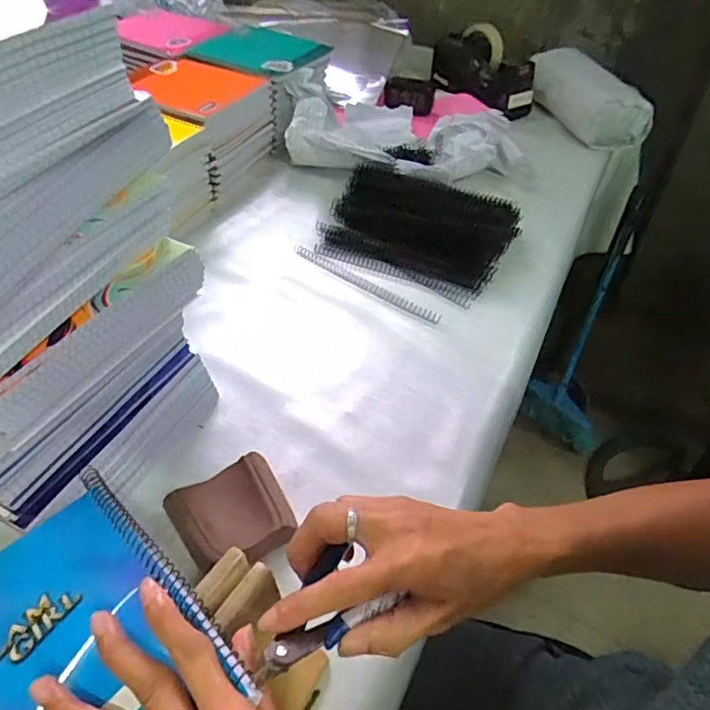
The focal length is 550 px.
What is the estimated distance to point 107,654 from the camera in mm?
265

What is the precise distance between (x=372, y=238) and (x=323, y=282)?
10.3 centimetres

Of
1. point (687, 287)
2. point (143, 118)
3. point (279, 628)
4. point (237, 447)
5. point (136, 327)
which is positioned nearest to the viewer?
point (279, 628)

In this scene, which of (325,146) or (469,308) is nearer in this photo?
(469,308)

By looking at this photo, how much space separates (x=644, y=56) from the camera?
1.08 metres

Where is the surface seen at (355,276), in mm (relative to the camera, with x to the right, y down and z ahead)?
(0, -99, 689)

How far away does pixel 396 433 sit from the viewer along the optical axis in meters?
0.52

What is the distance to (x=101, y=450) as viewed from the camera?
0.45 meters

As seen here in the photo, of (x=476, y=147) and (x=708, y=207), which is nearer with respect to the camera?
(x=476, y=147)

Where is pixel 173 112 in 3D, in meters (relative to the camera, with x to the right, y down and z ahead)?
(-0.244, -0.326, 0.737)

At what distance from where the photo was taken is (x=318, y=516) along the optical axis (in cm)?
30.2

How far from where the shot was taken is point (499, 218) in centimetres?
71.3

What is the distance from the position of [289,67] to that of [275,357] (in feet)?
1.68

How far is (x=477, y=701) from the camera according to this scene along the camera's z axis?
51.2 centimetres

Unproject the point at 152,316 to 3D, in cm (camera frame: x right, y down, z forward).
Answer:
(-16.2, -3.1, 44.0)

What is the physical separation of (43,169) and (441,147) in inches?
27.27

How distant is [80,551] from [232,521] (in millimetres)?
122

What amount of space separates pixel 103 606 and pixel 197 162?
1.964ft

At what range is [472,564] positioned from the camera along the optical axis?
29.9cm

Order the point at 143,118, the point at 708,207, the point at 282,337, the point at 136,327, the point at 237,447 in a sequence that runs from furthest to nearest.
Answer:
the point at 708,207 > the point at 282,337 > the point at 237,447 > the point at 136,327 > the point at 143,118

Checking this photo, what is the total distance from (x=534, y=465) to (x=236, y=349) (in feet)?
3.79

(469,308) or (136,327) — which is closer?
(136,327)

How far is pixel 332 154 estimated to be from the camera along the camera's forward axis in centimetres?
77.0
